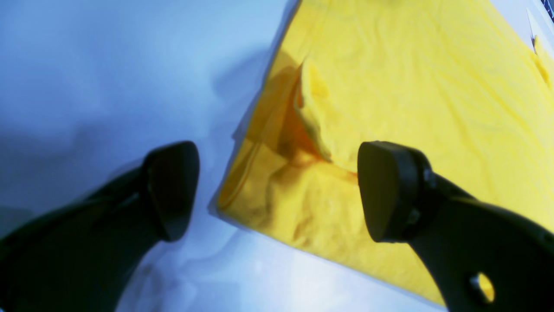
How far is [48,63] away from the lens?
0.105m

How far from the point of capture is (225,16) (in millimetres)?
141

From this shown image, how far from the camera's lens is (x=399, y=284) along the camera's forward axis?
6.22 inches

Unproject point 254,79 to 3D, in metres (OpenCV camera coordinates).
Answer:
(-0.017, -0.048, 0.143)

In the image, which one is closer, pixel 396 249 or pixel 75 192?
pixel 75 192

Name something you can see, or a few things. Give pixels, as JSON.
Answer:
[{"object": "T-shirt", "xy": [390, 108]}]

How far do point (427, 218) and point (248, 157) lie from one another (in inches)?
3.58

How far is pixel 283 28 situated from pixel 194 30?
0.058 meters

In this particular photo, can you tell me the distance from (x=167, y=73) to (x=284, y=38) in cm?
7.9

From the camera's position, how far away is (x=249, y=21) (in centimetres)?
14.7

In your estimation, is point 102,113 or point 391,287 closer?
point 102,113

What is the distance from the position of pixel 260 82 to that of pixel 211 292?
0.118 meters

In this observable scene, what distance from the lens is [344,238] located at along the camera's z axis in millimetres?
146

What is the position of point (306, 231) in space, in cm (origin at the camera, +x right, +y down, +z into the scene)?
(1.5, 4.2, 13.7)

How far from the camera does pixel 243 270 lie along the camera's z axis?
0.123m

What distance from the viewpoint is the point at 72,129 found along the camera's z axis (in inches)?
4.14

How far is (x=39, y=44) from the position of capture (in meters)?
0.105
